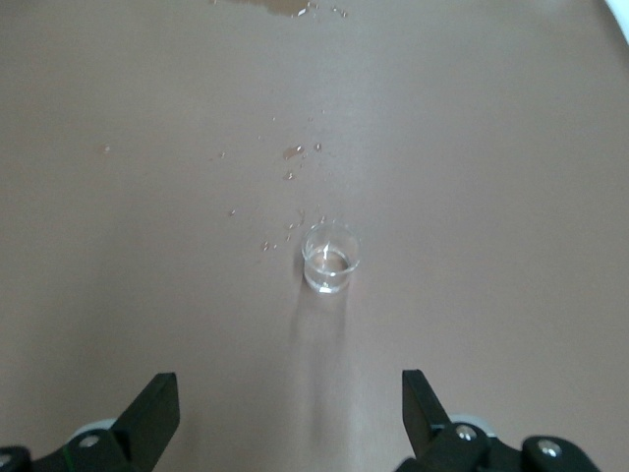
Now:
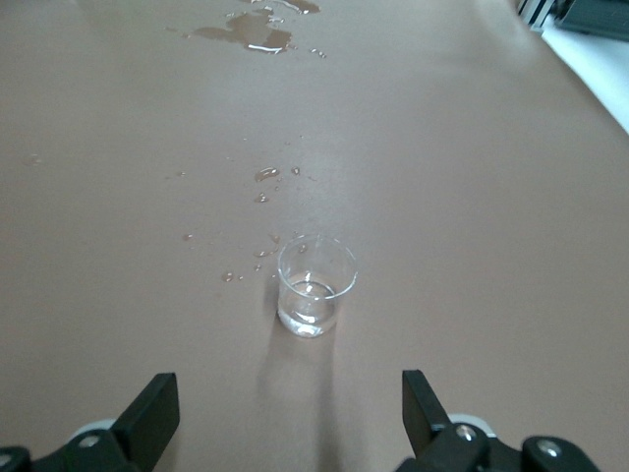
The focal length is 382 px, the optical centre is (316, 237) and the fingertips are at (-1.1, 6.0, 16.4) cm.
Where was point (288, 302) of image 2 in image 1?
[311, 271]
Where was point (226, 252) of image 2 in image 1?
[262, 225]
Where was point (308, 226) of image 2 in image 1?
[328, 200]
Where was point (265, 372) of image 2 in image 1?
[296, 320]
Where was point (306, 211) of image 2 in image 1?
[326, 186]
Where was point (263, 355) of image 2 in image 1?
[294, 308]
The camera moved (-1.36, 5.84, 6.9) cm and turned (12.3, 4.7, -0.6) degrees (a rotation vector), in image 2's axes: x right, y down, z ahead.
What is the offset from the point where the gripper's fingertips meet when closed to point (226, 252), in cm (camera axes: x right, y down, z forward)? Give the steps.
Match in image 1: (262, 225)
Lens distortion: small
Corrected for the turn = (262, 225) rotated by (-12.3, -4.7, 0.6) degrees = (228, 308)
Parallax in y = 308 - 252 = 56 px
Pixels from centre = 308 - 237 = 71 px
Depth = (focal length * move down - pixels from centre * move ahead) / parallax = (382 * 5.84 - 71 * 6.9) / 56 = (2230.88 - 489.9) / 56 = 1740.98 / 56 = 31.1 cm
Right of the camera = (x - centre x) * depth / focal length = (226 - 316) * 31.1 / 382 = -7.3 cm
Down from the camera = (y - centre y) * depth / focal length = (252 - 237) * 31.1 / 382 = 1.2 cm
Offset = (right, down, depth) - fingertips = (-7.3, 1.2, 31.1) - (-1.1, 6.0, 16.4) = (-6.2, -4.8, 14.7) cm
Would closing now pinch that exact spot? no
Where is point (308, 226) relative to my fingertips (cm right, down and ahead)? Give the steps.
Match in image 1: (328, 200)
Lens distortion: small
Corrected for the turn = (328, 200) rotated by (-12.3, -4.7, 0.6) degrees = (296, 282)
Parallax in y = 282 - 226 = 56 px
Pixels from centre = 282 - 237 = 45 px
Depth = (focal length * move down - pixels from centre * move ahead) / parallax = (382 * 5.84 - 45 * 6.9) / 56 = (2230.88 - 310.5) / 56 = 1920.38 / 56 = 34.3 cm
Right of the camera = (x - centre x) * depth / focal length = (308 - 316) * 34.3 / 382 = -0.7 cm
Down from the camera = (y - centre y) * depth / focal length = (226 - 237) * 34.3 / 382 = -1.0 cm
Offset = (right, down, depth) - fingertips = (-0.7, -1.0, 34.3) - (-1.1, 6.0, 16.4) = (0.4, -7.0, 17.9) cm
Would closing now pinch that exact spot? no
